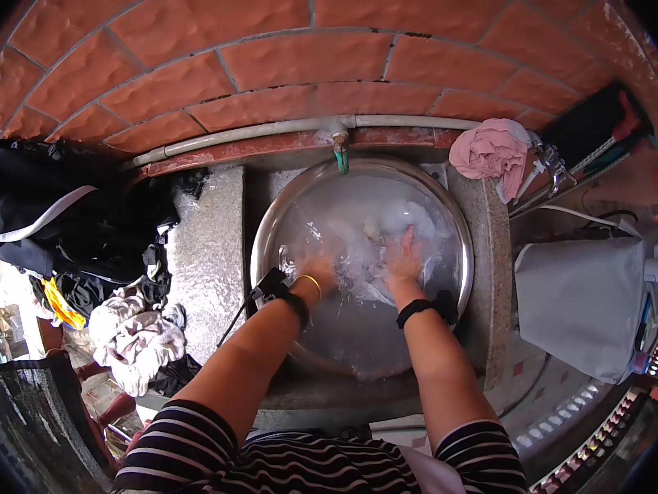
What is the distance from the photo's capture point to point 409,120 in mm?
401

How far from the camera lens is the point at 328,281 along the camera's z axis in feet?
1.711

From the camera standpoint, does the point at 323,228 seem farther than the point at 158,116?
Yes

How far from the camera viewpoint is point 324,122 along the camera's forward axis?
394 millimetres

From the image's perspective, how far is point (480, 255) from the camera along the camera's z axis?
18.99 inches

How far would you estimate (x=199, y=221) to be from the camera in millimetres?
491

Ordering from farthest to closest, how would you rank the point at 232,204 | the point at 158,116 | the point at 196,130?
the point at 232,204, the point at 196,130, the point at 158,116

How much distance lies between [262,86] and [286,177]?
307mm

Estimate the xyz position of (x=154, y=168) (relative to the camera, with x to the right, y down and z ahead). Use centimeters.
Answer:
(-35.4, -16.0, 40.6)

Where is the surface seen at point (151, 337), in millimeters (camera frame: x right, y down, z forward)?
(-365, 189, 404)

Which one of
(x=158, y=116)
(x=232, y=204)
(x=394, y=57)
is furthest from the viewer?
(x=232, y=204)

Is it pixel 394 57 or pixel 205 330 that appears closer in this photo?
pixel 394 57

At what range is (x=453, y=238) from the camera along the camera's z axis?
527 mm

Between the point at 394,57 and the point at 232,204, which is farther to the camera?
the point at 232,204

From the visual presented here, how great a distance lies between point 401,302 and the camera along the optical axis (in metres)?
0.495

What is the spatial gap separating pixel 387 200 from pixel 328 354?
36.2 cm

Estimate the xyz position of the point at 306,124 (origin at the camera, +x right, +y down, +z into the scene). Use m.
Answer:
(-0.037, -0.209, 0.396)

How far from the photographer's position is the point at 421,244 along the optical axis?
0.561m

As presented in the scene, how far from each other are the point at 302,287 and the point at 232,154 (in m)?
0.275

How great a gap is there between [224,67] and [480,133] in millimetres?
422

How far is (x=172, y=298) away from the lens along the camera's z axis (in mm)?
467

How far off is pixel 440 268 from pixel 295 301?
13.64 inches

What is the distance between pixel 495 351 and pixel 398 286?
0.880 feet
